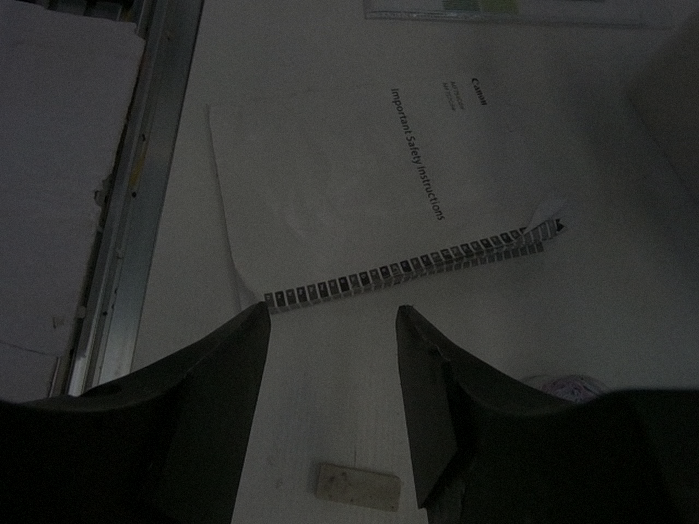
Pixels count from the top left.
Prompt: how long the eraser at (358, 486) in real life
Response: Measured along its longest side, the eraser at (358, 486) is about 2.2 inches.

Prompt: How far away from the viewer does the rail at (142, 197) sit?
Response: Along the camera's viewing axis, the rail at (142, 197) is 13.1 inches out.

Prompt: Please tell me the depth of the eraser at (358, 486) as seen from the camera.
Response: Seen from the camera, the eraser at (358, 486) lies at a depth of 10.8 inches.

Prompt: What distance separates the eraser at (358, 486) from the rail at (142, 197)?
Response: The 3D distance between the eraser at (358, 486) and the rail at (142, 197) comes to 10.4 inches.

